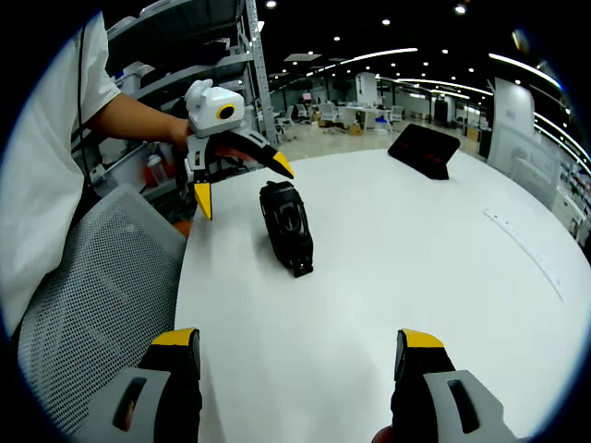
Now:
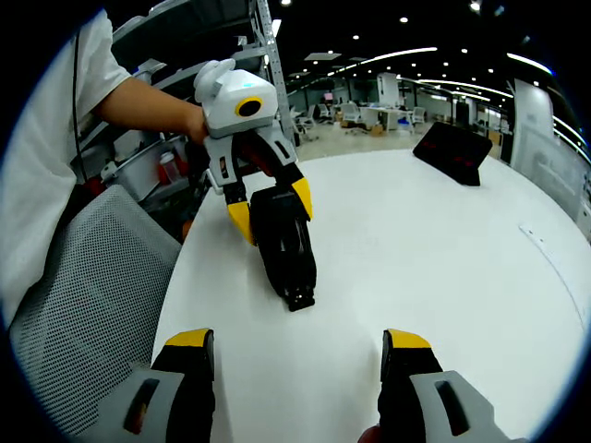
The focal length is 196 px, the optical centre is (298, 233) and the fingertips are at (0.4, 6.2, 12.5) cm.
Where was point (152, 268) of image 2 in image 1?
[162, 260]
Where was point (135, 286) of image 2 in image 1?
[147, 277]
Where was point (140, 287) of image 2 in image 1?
[152, 278]
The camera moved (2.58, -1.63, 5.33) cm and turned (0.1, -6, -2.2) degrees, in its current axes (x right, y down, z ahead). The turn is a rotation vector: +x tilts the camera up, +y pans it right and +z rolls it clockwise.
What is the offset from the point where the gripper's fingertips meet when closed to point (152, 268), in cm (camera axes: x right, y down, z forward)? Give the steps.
Same point in image 1: (162, 260)
Lens distortion: too large to triangulate
Depth ~ 24.1 cm
Right of the camera ~ -22.8 cm
Down from the camera ~ 5.4 cm
Offset = (right, down, depth) - fingertips = (-22.8, 5.4, 24.1) - (0.4, 6.2, 12.5) = (-23.2, -0.8, 11.6) cm
Between the fingers? no
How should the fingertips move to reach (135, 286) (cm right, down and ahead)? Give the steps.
Same point in image 1: (147, 277)
Lens distortion: too large to triangulate
Depth ~ 19.3 cm
Right of the camera ~ -22.6 cm
Down from the camera ~ 7.3 cm
Offset = (right, down, depth) - fingertips = (-22.6, 7.3, 19.3) - (0.4, 6.2, 12.5) = (-23.0, 1.1, 6.8) cm
Between the fingers? no
